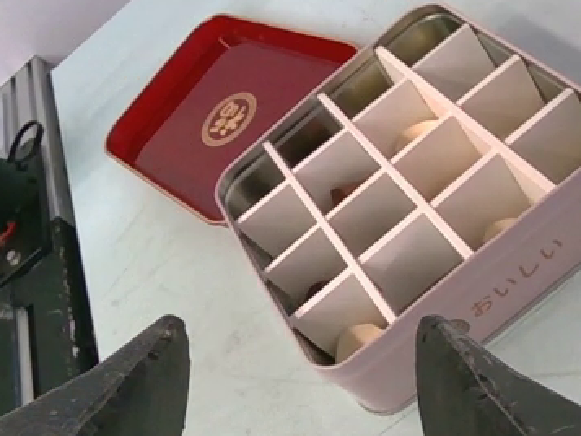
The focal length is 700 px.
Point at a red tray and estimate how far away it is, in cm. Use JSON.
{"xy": [246, 69], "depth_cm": 60.8}
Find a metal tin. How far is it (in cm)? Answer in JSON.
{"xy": [495, 207], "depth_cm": 35.1}
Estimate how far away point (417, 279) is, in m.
0.37
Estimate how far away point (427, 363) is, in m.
0.14
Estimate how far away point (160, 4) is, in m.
0.79
